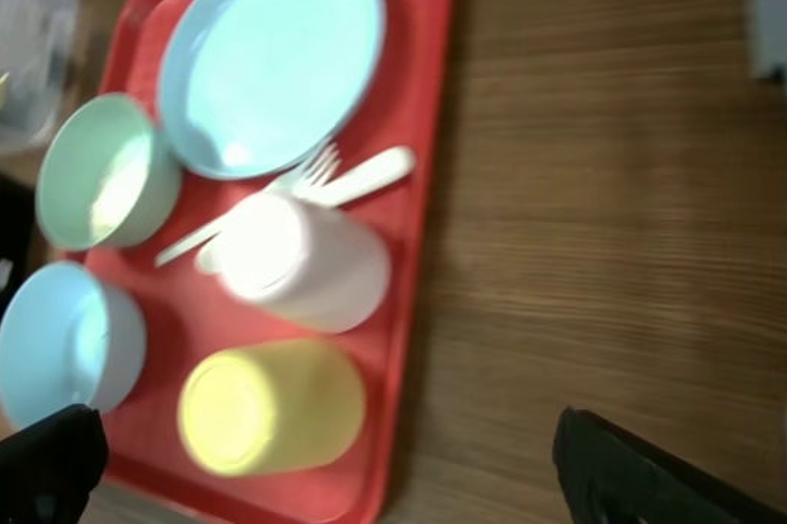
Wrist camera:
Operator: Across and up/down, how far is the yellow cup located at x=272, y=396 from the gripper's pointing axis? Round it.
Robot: 0.03 meters to the left, 0.08 meters down
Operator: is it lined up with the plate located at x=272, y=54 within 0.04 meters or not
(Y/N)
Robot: N
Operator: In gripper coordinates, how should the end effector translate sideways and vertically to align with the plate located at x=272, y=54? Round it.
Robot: 0.05 meters to the left, 0.05 meters up
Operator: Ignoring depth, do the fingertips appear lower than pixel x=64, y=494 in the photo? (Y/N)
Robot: N
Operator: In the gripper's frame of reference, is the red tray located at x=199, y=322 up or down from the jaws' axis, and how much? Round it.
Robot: 0.12 meters down
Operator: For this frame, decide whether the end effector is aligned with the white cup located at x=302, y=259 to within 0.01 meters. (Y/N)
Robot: N
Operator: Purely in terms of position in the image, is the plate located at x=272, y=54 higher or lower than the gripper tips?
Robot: higher
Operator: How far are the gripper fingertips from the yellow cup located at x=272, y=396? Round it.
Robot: 0.13 meters
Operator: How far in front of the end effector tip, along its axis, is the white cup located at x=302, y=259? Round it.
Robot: 0.13 meters
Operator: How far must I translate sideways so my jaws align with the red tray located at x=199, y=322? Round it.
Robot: 0.09 meters to the left
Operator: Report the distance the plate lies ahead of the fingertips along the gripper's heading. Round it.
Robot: 0.32 meters
